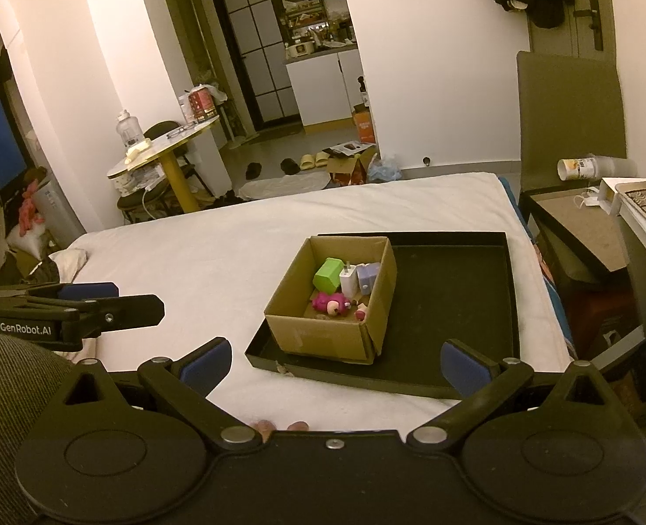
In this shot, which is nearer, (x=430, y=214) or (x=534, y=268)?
(x=534, y=268)

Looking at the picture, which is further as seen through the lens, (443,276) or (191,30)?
(191,30)

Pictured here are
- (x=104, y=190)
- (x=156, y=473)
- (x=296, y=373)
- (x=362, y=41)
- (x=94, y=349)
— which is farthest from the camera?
(x=104, y=190)

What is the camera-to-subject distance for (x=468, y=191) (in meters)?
0.75

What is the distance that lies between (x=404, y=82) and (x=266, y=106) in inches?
88.62

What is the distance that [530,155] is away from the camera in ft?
2.50

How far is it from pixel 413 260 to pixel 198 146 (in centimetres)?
179.0

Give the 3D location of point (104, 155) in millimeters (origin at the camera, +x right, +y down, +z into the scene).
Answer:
(-1376, -666, 1630)

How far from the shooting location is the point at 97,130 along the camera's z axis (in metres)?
1.55

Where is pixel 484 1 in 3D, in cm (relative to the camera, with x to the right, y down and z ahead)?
(76.5, -126.3, 104.5)

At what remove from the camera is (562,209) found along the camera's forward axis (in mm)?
633

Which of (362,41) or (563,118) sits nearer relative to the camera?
(563,118)

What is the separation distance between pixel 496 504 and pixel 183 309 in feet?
2.48

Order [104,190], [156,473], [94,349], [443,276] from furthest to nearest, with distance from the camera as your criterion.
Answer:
[104,190] > [94,349] > [443,276] > [156,473]

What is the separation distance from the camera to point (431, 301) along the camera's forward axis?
1.755 feet

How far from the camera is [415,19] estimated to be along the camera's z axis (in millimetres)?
1218

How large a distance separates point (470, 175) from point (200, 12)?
11.341ft

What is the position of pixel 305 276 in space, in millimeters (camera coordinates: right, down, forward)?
(-32, 25, 588)

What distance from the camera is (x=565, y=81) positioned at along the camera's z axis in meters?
0.63

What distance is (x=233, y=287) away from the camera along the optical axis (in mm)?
716

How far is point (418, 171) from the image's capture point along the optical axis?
68.31 inches

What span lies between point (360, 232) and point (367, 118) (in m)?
1.75

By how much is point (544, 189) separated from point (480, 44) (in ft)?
3.51
